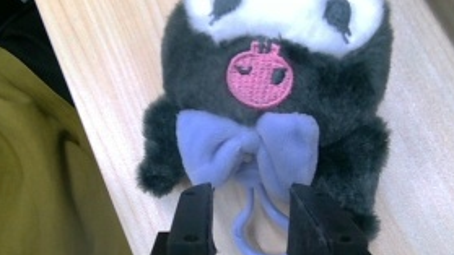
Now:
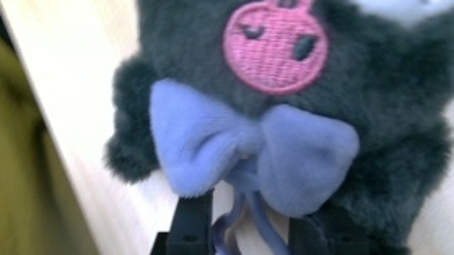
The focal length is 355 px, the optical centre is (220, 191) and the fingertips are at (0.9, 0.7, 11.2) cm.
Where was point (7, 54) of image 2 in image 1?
[35, 79]
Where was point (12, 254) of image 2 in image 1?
[33, 244]
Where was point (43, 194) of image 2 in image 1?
[63, 190]
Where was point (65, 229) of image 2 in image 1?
[82, 220]
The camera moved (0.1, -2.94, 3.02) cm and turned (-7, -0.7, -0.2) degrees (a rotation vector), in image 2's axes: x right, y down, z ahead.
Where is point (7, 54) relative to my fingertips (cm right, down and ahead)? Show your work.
Same point in image 1: (35, 79)
Lens distortion: small
Corrected for the turn = (35, 79) rotated by (7, 0.7, 0.2) degrees = (32, 29)
Parallax in x = 32 - 7 = 25 px
Pixels from centre = 32 - 220 = -188 px
Depth = (focal length * move right - pixels from centre * move ahead) / parallax = (355 * 0.1 - (-188) * 3.02) / 25 = (35.5 - (-567.76)) / 25 = 603.26 / 25 = 24.1 cm
Right of the camera ≈ -14.6 cm
Down from the camera ≈ -9.5 cm
Offset = (right, down, depth) - fingertips = (-14.6, -9.5, 24.1) - (0.9, 0.7, 11.2) = (-15.5, -10.2, 12.9) cm
Between the fingers? no
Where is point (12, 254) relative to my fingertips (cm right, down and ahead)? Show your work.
Same point in image 1: (33, 244)
Lens distortion: small
Corrected for the turn = (33, 244) rotated by (7, 0.7, 0.2) degrees = (40, 199)
Parallax in y = 199 - 254 = -55 px
Pixels from centre = 199 - 191 = 8 px
Depth = (focal length * move down - pixels from centre * move ahead) / parallax = (355 * (-2.94) - 8 * 3.02) / (-55) = (-1043.7 - 24.16) / (-55) = -1067.86 / (-55) = 19.4 cm
Right of the camera = (x - centre x) * depth / focal length = (12 - 220) * 19.4 / 355 = -11.4 cm
Down from the camera = (y - centre y) * depth / focal length = (254 - 191) * 19.4 / 355 = 3.4 cm
Offset = (right, down, depth) - fingertips = (-11.4, 3.4, 19.4) - (0.9, 0.7, 11.2) = (-12.3, 2.7, 8.2) cm
Between the fingers? no
